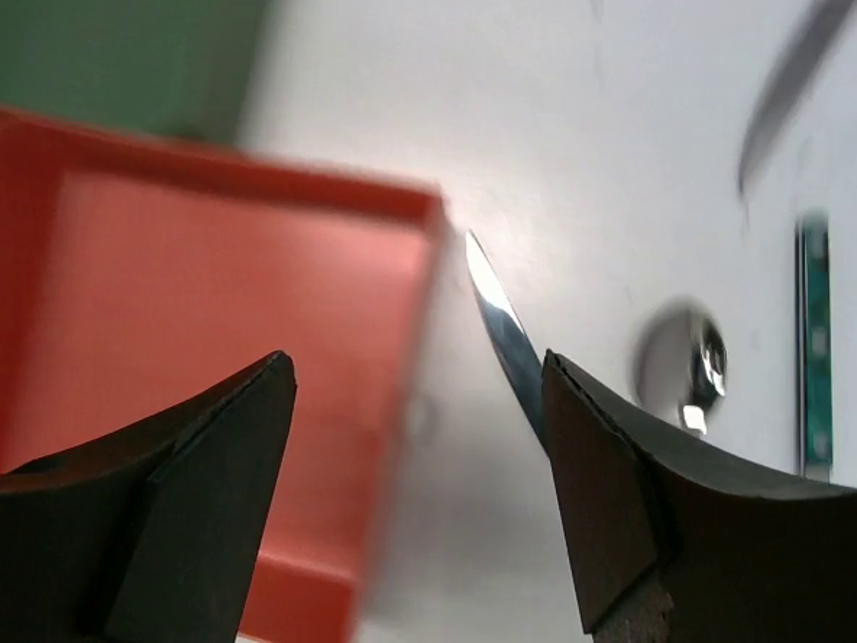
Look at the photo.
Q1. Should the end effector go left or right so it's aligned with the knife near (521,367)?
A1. right

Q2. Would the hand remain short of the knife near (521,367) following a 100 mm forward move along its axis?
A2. no

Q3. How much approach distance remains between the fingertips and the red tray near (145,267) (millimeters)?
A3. about 109 mm

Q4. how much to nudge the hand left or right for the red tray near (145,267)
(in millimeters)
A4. 141 mm left

